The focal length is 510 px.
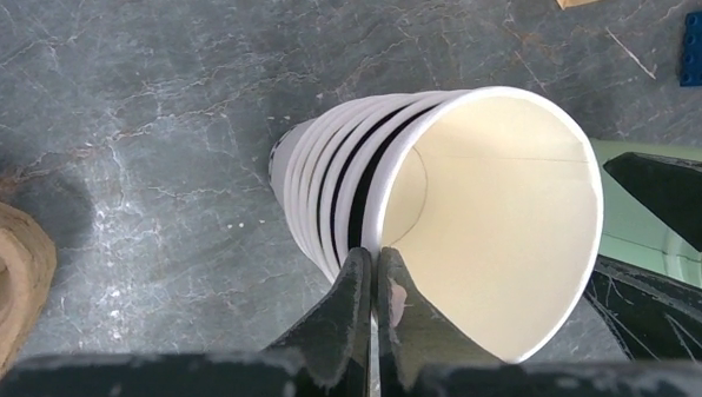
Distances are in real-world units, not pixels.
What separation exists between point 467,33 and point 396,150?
0.26 metres

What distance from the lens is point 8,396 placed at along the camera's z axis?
33 millimetres

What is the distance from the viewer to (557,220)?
17.9 cm

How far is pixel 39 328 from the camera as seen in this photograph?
320 millimetres

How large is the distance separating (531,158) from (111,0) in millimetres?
259

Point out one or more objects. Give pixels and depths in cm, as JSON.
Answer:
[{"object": "top cup", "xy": [488, 207], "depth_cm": 20.5}]

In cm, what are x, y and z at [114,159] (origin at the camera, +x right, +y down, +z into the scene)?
(-14.2, -2.4, 31.7)

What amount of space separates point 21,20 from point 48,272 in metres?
0.14

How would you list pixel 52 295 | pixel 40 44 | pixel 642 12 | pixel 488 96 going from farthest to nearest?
pixel 642 12 > pixel 52 295 > pixel 40 44 > pixel 488 96

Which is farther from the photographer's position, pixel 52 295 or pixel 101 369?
pixel 52 295

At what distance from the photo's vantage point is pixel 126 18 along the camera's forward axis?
0.31 metres

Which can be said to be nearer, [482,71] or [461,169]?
[461,169]

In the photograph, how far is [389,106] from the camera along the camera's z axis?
178 millimetres

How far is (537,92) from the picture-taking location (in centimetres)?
39.2

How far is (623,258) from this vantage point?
31.1 centimetres

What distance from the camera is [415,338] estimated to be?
0.268 ft

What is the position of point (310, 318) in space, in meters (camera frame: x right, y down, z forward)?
(-0.007, 0.022, 0.093)

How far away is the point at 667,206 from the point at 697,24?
1.004ft
